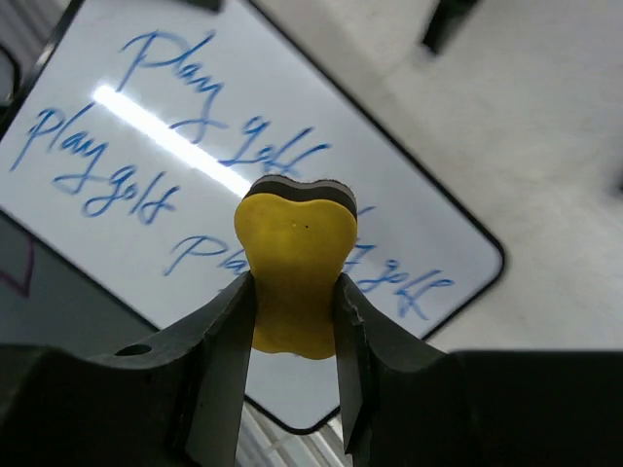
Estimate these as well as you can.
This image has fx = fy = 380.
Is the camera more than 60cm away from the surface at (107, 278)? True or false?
false

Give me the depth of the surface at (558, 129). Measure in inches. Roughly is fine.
Depth: 9in.

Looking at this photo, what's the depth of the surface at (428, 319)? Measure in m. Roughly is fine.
Maybe 0.27m.

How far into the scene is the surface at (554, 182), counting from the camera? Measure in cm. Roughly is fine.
It's about 23cm away.

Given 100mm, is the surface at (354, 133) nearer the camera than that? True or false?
false

